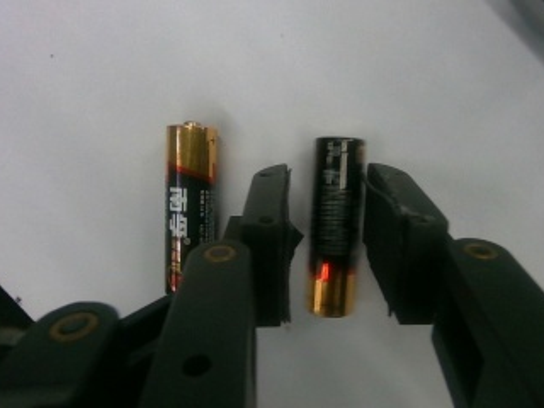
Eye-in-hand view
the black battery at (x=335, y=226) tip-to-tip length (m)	0.050
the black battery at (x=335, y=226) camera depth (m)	0.095
